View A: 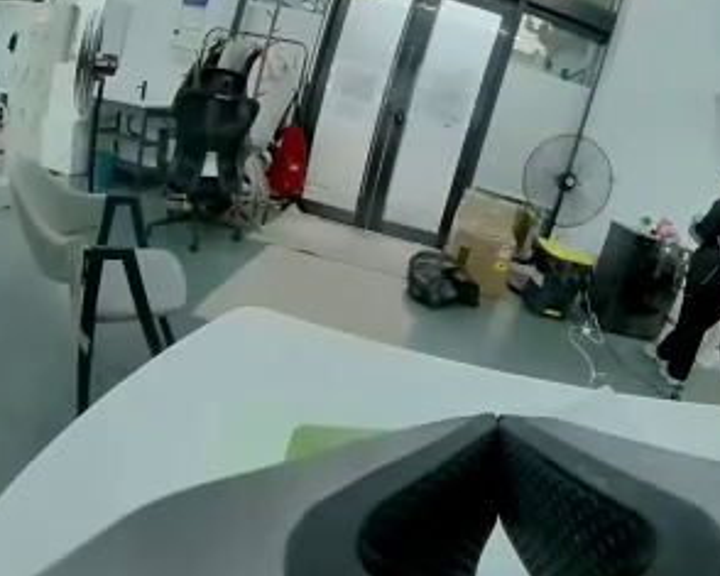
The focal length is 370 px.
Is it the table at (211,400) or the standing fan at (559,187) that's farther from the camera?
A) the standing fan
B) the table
A) the standing fan
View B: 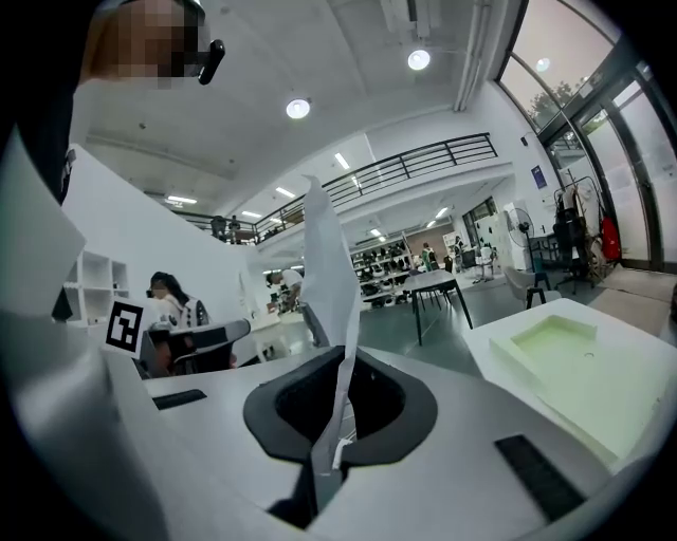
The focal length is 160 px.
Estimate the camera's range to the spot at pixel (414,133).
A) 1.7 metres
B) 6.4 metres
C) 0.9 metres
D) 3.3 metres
D) 3.3 metres
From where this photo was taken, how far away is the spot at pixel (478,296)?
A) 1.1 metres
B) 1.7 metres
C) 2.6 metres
C) 2.6 metres
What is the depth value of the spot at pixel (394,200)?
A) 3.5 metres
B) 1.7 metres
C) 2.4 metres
A) 3.5 metres
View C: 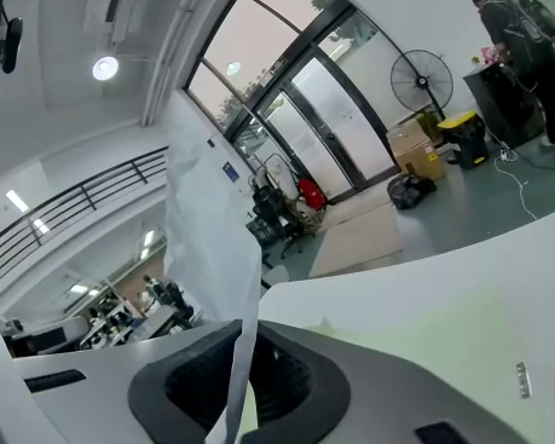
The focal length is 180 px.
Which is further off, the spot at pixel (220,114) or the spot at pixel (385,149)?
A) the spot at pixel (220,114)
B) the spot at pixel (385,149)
A) the spot at pixel (220,114)
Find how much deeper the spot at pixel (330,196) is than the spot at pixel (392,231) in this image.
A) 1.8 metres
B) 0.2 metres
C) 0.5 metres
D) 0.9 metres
A) 1.8 metres
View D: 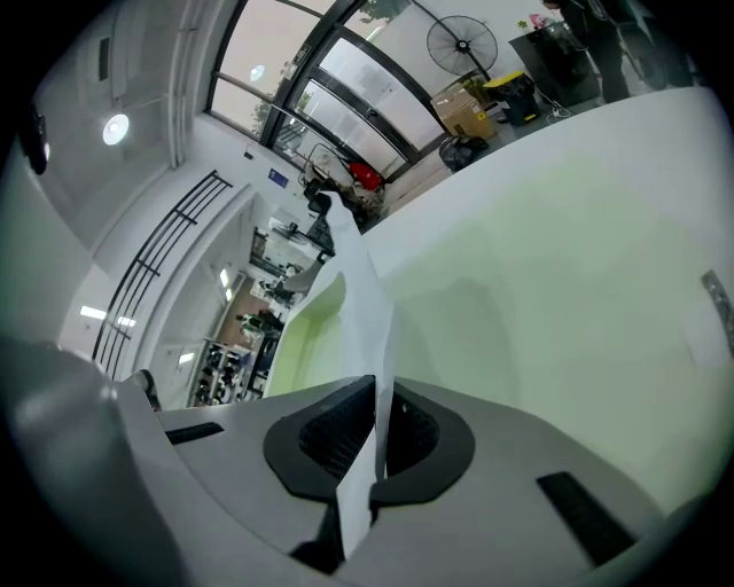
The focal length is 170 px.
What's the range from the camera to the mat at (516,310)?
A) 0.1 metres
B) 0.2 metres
A) 0.1 metres
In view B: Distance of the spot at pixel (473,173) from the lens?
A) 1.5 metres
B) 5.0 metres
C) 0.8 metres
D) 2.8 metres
D) 2.8 metres
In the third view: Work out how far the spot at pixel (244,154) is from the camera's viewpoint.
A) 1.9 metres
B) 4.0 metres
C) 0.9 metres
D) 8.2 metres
B) 4.0 metres
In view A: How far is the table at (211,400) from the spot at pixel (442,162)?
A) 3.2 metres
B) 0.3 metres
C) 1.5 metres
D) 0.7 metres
A) 3.2 metres
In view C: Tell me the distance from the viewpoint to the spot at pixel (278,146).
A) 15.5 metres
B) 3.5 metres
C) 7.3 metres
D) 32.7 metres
B) 3.5 metres
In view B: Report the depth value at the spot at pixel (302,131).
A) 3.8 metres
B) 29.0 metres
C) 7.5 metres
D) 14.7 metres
A) 3.8 metres
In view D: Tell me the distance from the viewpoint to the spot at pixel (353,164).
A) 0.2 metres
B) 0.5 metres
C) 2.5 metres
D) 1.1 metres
C) 2.5 metres
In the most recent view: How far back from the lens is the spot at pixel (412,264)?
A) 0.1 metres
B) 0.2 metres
B) 0.2 metres
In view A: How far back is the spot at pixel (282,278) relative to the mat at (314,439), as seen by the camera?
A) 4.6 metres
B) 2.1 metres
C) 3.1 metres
B) 2.1 metres
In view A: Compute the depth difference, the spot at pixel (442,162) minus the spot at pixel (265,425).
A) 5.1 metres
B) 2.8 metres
B) 2.8 metres
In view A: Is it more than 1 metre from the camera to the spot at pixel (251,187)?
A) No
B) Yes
B) Yes
